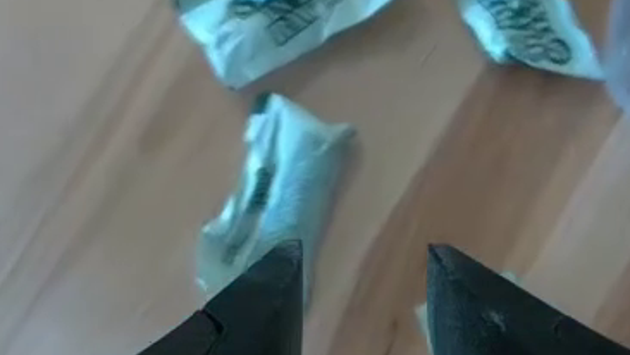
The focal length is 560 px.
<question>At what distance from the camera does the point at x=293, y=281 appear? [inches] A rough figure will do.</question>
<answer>4 inches.</answer>
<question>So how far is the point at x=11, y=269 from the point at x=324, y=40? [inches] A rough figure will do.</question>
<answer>4 inches.</answer>
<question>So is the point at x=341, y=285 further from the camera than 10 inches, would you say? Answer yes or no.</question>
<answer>No.</answer>
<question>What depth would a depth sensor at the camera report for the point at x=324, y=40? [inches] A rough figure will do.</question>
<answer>6 inches.</answer>
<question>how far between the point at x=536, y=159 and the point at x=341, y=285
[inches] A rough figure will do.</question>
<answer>3 inches.</answer>
